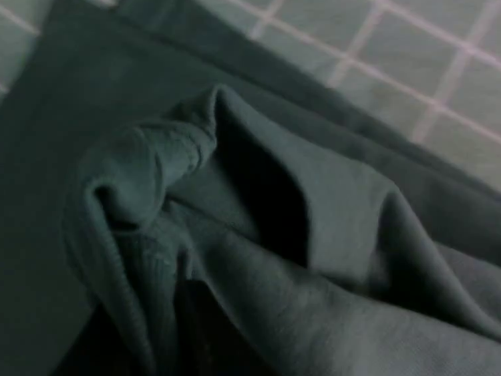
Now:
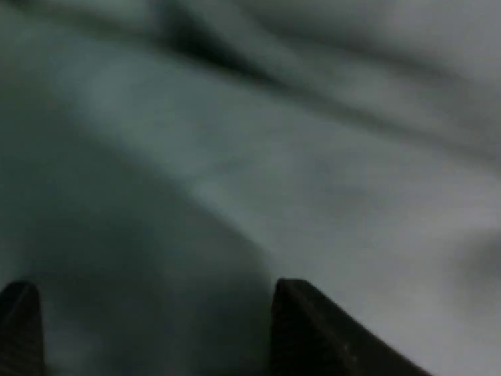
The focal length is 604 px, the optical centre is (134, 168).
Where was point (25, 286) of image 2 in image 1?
on the gripper
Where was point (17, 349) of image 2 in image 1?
on the gripper
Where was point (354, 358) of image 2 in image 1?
on the gripper
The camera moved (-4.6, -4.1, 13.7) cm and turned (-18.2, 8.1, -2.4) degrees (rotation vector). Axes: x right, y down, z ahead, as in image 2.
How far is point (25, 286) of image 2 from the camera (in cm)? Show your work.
In image 1: it moves with the camera, so can't triangulate
Depth by eye ≈ 11.3 cm
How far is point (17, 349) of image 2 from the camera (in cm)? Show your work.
In image 1: it moves with the camera, so can't triangulate
Depth by eye ≈ 9.9 cm
